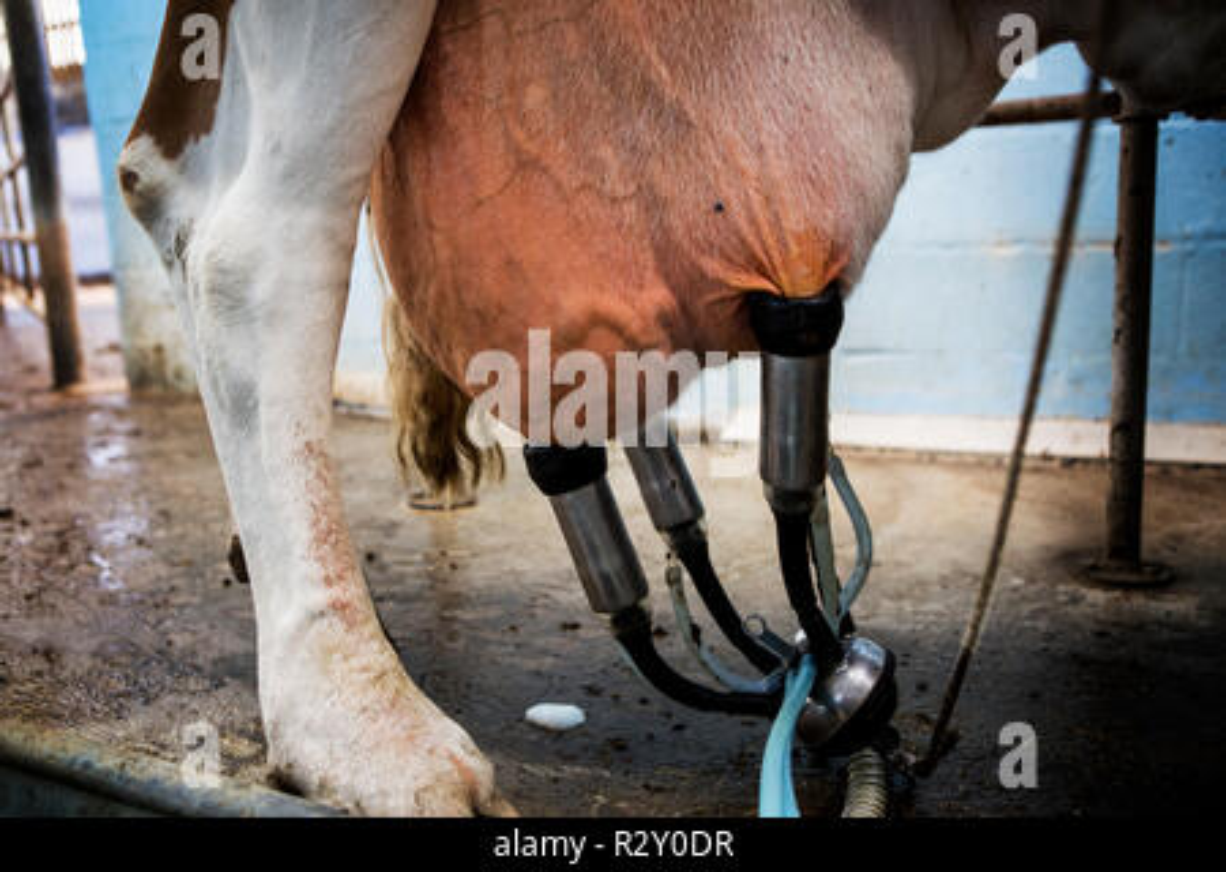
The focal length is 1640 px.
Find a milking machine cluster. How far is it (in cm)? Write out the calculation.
Pixel: (794, 483)
Endpoints: (750, 298), (794, 810)
Size in pixels = √((794 - 750)² + (810 - 298)²) = 514 px
Physical size ≈ 41.8 cm
Distance from the camera = focal length · physical size / size in pixels = 1640 · 41.8 / 514 = 133.4 cm
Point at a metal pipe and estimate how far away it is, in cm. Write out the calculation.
Pixel: (1129, 355)
Endpoints: (1123, 584), (1140, 115)
Size in pixels = √((1140 - 1123)² + (584 - 115)²) = 469 px
Physical size ≈ 52.8 cm
Distance from the camera = focal length · physical size / size in pixels = 1640 · 52.8 / 469 = 184.6 cm
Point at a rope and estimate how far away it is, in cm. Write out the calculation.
Pixel: (1020, 434)
Endpoints: (927, 772), (1096, 74)
Size in pixels = √((1096 - 927)² + (772 - 74)²) = 718 px
Physical size ≈ 49.8 cm
Distance from the camera = focal length · physical size / size in pixels = 1640 · 49.8 / 718 = 113.7 cm
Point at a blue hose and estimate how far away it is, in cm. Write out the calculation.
Pixel: (783, 745)
Endpoints: (769, 816), (807, 655)
Size in pixels = √((807 - 769)² + (816 - 655)²) = 165 px
Physical size ≈ 12.4 cm
Distance from the camera = focal length · physical size / size in pixels = 1640 · 12.4 / 165 = 123.2 cm
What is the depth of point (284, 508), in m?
1.26
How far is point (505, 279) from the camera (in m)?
1.24
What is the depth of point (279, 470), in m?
1.26
